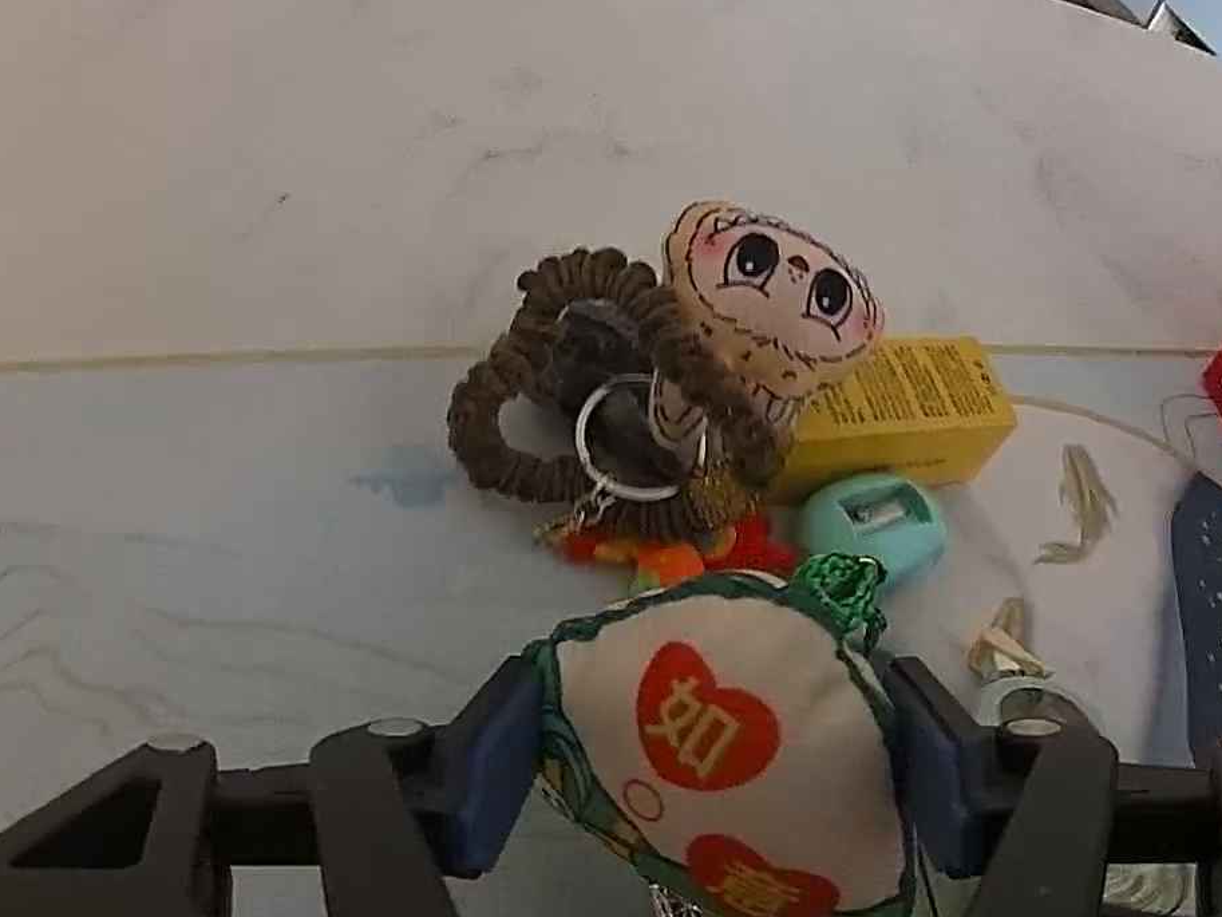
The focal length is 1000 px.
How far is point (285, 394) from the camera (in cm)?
24.3
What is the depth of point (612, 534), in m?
0.231
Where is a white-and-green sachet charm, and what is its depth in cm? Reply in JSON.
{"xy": [726, 754], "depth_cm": 12.9}
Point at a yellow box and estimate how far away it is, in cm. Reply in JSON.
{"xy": [913, 406], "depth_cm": 25.7}
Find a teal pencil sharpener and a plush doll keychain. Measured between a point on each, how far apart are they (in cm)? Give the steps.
Teal pencil sharpener: at (873, 520), depth: about 24.8 cm
Plush doll keychain: at (766, 312), depth: about 22.0 cm
Difference across the image: about 5.6 cm
Depth difference = 24.8 - 22.0 = 2.8 cm
Distance = sqrt(difference across the image^2 + depth difference^2) = sqrt(5.6^2 + 2.8^2) = 6.3 cm
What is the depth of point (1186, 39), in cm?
242.7
